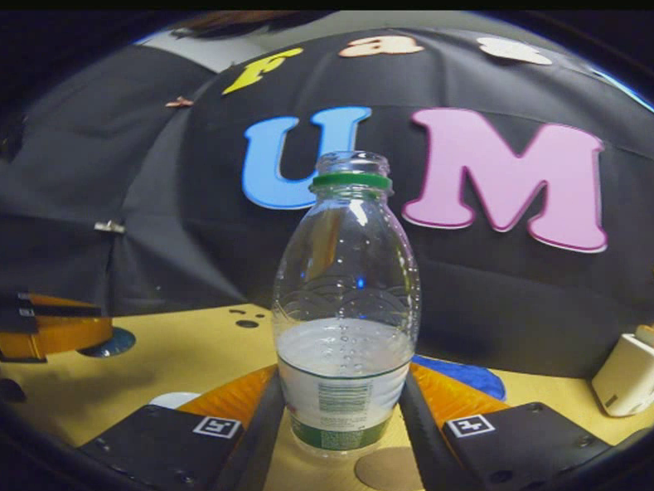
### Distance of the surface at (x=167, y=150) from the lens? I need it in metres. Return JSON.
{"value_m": 0.706}

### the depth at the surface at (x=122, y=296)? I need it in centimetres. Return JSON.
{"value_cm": 66.8}

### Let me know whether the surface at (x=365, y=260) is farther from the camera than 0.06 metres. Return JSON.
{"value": true}

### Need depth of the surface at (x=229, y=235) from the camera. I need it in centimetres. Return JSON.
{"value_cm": 68.6}

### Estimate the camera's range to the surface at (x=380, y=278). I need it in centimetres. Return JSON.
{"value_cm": 9.5}

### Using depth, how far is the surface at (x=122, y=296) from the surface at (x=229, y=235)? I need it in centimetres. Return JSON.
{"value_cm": 43.5}

